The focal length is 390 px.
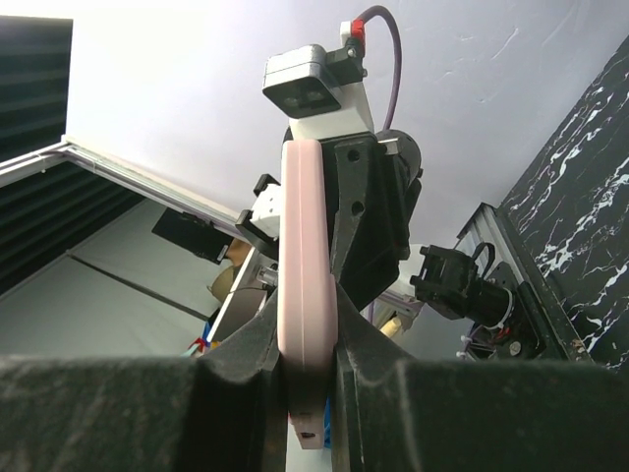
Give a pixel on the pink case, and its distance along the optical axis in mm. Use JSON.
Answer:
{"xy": [307, 256], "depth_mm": 94}

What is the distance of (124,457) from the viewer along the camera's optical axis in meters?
0.03

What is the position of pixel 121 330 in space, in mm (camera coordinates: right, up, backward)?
(-1461, -686, -2886)

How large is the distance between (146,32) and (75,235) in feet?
10.20

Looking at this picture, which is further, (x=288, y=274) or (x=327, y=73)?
(x=327, y=73)

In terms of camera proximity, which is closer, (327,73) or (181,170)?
(327,73)

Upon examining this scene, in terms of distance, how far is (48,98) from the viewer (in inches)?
97.50

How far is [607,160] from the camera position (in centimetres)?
49.6

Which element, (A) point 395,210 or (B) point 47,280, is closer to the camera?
(A) point 395,210

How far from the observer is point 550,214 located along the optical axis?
0.56 meters

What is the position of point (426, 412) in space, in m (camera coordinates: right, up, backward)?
(0.010, -0.015, -0.033)

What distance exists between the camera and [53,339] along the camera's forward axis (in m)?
2.72

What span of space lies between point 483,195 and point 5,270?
3.30 metres

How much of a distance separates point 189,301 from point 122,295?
0.52 meters

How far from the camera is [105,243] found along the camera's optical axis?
338.8cm

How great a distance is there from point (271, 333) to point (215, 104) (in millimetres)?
803

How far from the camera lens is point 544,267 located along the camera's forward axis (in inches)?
20.64

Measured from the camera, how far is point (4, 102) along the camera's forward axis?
2.21 meters
